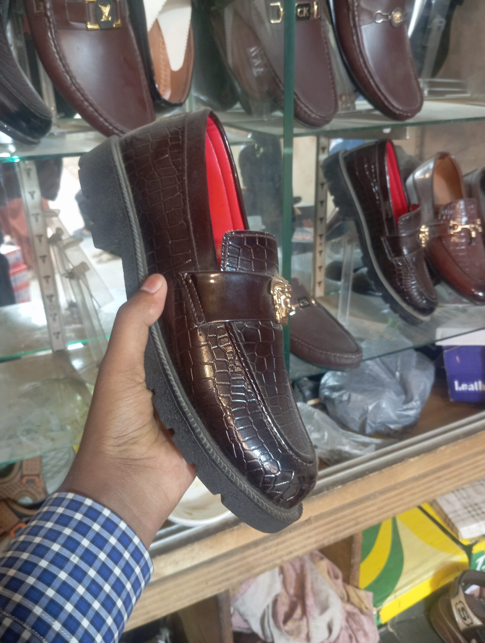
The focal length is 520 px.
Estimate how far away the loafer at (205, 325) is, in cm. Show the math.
Edges: (141, 126), (289, 524)
Actual size across the view ≈ 29.4 cm
Size in pixels = √((289 - 141)² + (524 - 126)²) = 425 px
Depth = focal length × actual size / size in pixels = 520 × 29.4 / 425 = 36.0 cm
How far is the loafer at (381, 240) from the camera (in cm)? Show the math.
Edges: (354, 148), (424, 321)
Actual size across the view ≈ 29.1 cm
Size in pixels = √((424 - 354)² + (321 - 148)²) = 187 px
Depth = focal length × actual size / size in pixels = 520 × 29.1 / 187 = 80.9 cm
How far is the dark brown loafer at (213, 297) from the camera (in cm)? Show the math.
Edges: (141, 127), (291, 524)
Actual size across the view ≈ 29.3 cm
Size in pixels = √((291 - 141)² + (524 - 127)²) = 424 px
Depth = focal length × actual size / size in pixels = 520 × 29.3 / 424 = 35.9 cm
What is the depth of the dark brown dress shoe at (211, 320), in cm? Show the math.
Edges: (142, 126), (288, 524)
Actual size across the view ≈ 29.3 cm
Size in pixels = √((288 - 142)² + (524 - 126)²) = 424 px
Depth = focal length × actual size / size in pixels = 520 × 29.3 / 424 = 35.9 cm
